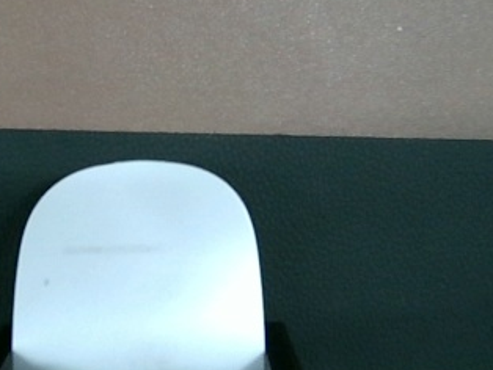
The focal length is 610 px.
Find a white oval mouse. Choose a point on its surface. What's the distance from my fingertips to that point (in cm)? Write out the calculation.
Where the fingertips would meet: at (144, 350), depth ≈ 16.4 cm
White oval mouse: at (138, 320), depth ≈ 14.4 cm
Forward = object depth - fingertip depth = 14.4 - 16.4 = -2.0 cm
Right of the fingertips ≈ 0.0 cm
Down from the fingertips ≈ -1.5 cm
Straight-line distance = √(forward² + right² + down²) = √((-2.0)² + 0.0² + (-1.5)²) = 2.5 cm
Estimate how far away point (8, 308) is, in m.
0.161
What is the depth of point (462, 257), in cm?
17.9
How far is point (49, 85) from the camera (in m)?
0.164
